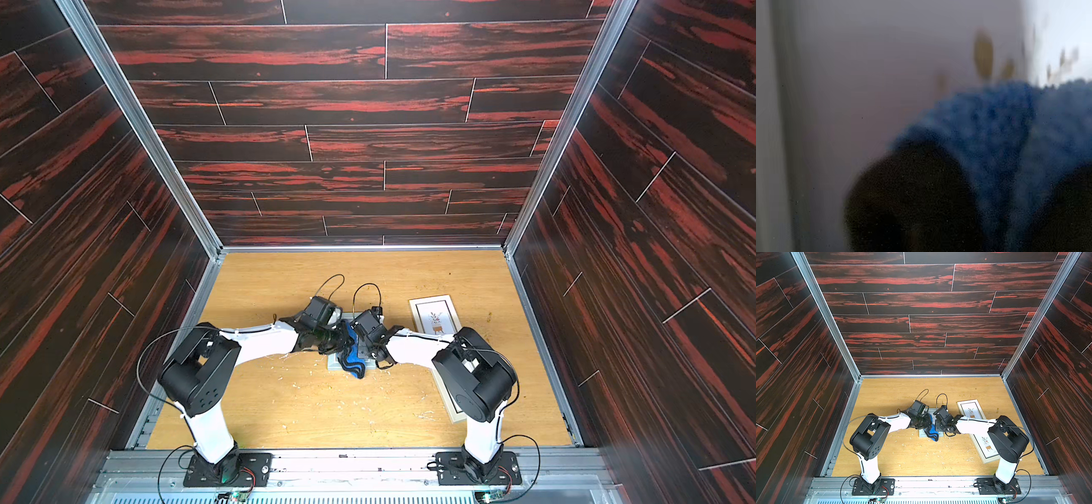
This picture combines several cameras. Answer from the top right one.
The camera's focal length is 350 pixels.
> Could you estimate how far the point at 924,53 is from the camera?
8.7 centimeters
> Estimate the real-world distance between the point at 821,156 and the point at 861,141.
0.9 centimeters
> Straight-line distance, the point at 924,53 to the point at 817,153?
3.2 centimeters
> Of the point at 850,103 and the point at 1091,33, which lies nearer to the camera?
the point at 850,103
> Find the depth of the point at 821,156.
8.7 centimeters
